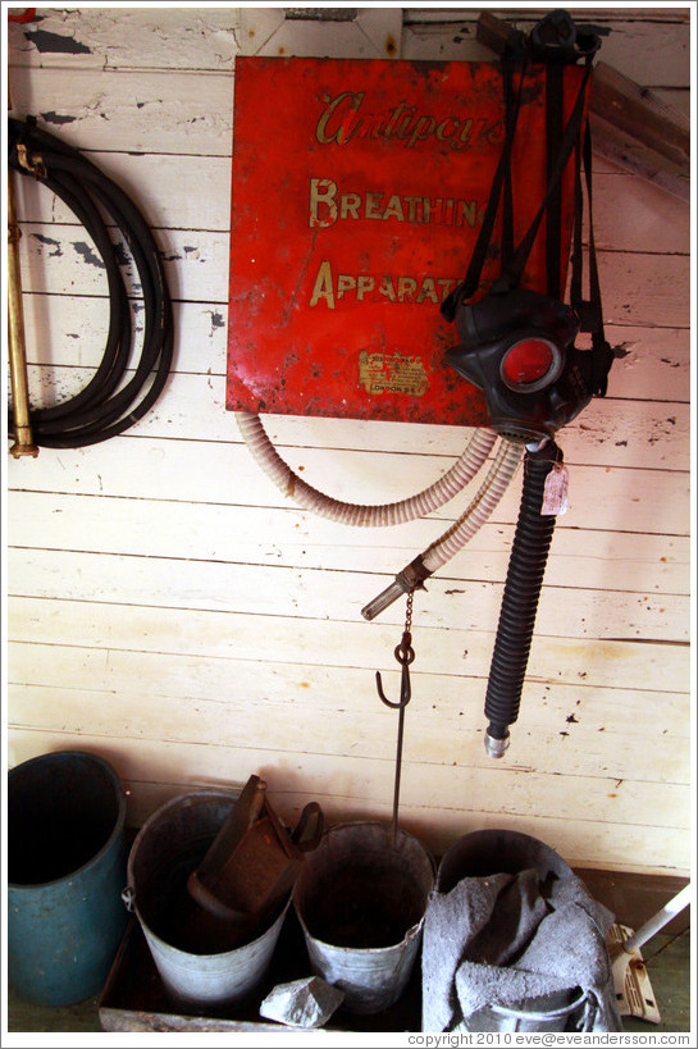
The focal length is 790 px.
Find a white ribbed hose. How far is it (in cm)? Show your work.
Location: (404, 506)
Endpoints: (260, 468), (493, 509)
Size in pixels = √((493 − 260)² + (509 − 468)²) = 237 px
Physical size ≈ 30.9 cm
Depth = focal length × physical size / size in pixels = 790 × 30.9 / 237 = 103.0 cm
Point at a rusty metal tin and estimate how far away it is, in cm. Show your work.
Location: (368, 229)
Endpoints: (301, 414), (429, 63)
Size in pixels = √((429 − 301)² + (414 − 63)²) = 374 px
Physical size ≈ 43.5 cm
Depth = focal length × physical size / size in pixels = 790 × 43.5 / 374 = 91.9 cm
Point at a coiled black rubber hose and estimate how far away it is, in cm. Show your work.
Location: (156, 340)
Endpoints: (77, 150), (123, 429)
Size in pixels = √((123 − 77)² + (429 − 150)²) = 283 px
Physical size ≈ 40.4 cm
Depth = focal length × physical size / size in pixels = 790 × 40.4 / 283 = 112.8 cm
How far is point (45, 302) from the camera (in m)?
1.178
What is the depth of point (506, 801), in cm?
145.7
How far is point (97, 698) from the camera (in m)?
1.438
